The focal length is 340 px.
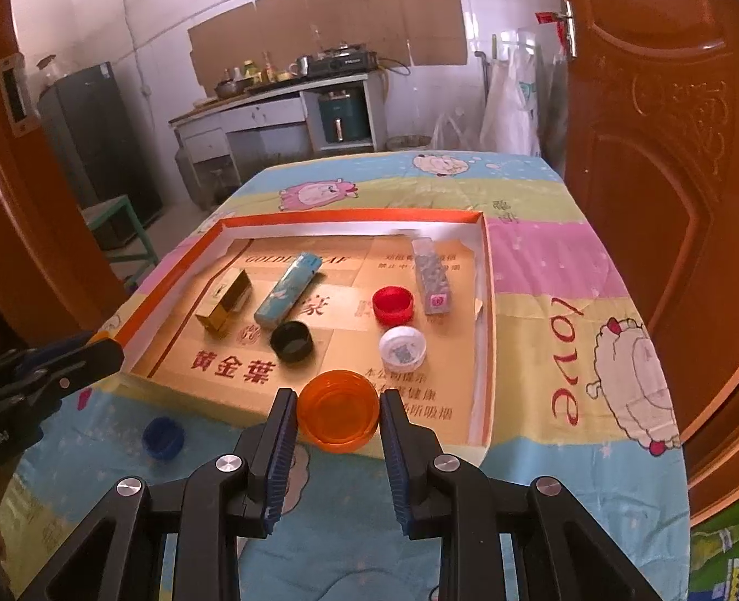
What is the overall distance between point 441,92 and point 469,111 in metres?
0.193

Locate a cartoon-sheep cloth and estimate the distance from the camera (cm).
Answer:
(588,319), 23.0 cm

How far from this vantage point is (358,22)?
1.491m

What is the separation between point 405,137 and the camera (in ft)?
6.177

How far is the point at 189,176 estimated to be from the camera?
2019 mm

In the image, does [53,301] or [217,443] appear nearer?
[217,443]

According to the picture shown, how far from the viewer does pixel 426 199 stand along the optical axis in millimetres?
405

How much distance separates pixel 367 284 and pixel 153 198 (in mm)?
2892

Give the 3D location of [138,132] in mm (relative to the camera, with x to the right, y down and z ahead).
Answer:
(-1906, -1451, 2103)

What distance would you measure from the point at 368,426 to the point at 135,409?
21.8 cm

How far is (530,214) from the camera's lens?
1.174ft

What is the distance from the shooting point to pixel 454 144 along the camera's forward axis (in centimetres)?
118.0

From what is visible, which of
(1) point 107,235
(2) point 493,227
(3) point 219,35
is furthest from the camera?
(1) point 107,235

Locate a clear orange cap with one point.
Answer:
(338, 409)

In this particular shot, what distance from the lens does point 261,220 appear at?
0.364m

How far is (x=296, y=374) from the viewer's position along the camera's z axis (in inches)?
8.90

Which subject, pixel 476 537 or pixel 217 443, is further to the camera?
pixel 217 443

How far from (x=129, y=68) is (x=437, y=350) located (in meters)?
3.131

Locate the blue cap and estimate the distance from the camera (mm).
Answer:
(163, 437), 188 mm

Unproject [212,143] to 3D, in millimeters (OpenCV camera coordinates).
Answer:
(-888, -923, 1662)
